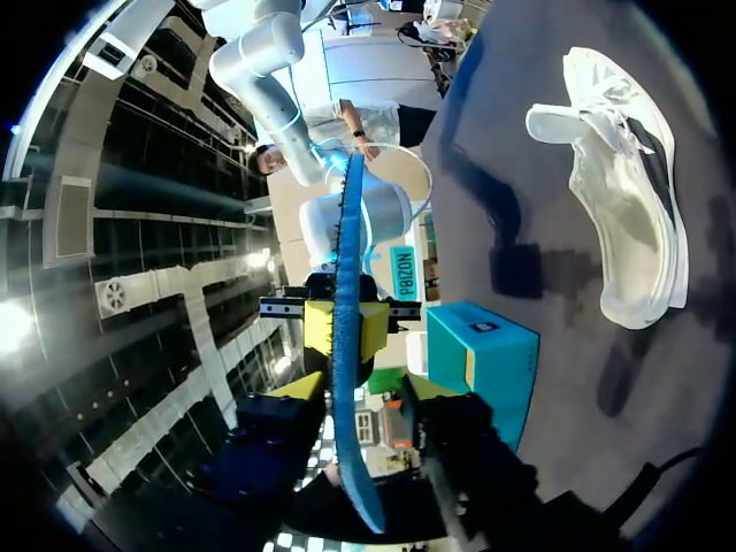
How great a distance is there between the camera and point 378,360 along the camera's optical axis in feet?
8.84

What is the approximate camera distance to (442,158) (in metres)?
0.72

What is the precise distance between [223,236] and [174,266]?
1.78m

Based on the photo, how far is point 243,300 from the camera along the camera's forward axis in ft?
19.46

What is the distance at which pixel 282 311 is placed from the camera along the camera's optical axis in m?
0.19

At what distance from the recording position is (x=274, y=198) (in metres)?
2.09

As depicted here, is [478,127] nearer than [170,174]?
Yes

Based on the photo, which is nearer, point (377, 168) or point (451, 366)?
point (451, 366)

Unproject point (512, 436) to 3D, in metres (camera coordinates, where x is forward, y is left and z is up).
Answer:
(0.368, -0.311, -0.327)

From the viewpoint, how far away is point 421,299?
70.58 inches

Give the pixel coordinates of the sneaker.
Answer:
(626, 206)

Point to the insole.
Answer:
(345, 289)

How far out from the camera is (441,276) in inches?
37.99

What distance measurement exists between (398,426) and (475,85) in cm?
376.1

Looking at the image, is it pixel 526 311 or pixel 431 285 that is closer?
pixel 526 311

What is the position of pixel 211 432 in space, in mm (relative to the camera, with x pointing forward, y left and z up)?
(3745, 3379, -3302)

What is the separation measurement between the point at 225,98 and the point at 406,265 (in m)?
6.76

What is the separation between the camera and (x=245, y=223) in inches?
244.24

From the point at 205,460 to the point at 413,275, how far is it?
552.3 centimetres
